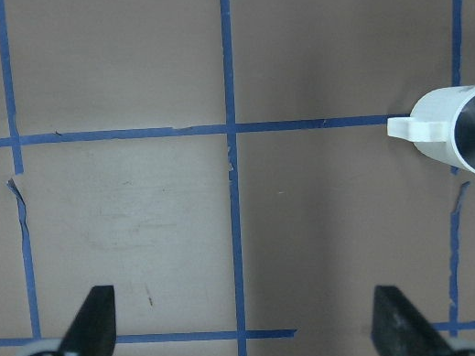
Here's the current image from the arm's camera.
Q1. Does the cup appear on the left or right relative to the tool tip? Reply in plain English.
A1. To reach the cup, the hand has to go right.

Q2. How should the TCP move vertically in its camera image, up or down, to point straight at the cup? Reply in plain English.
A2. For pointing at the cup, the required shift in the wrist image is up.

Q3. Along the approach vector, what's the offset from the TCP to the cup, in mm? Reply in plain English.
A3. For the fingertips to be even with the cup, the arm must advance 205mm.

